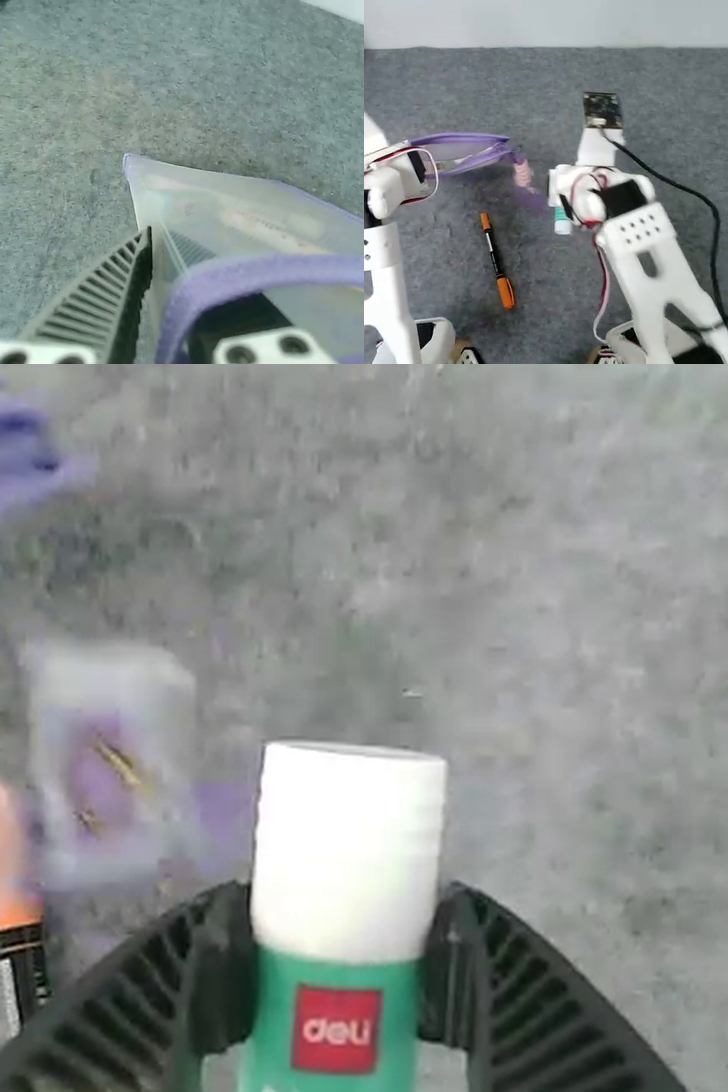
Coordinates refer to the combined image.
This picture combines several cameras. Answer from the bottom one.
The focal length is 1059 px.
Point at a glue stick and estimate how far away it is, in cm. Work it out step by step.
Pixel: (342, 853)
Edge pixels: (255, 1025), (412, 1039)
Size in the image = sqrt((412 - 255)^2 + (1039 - 1025)^2) = 158 px
Actual size ≈ 1.8 cm
Depth = focal length * actual size / size in the image = 1059 * 1.8 / 158 = 12.1 cm
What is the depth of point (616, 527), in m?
0.244
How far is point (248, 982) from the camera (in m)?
0.123
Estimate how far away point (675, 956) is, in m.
0.228
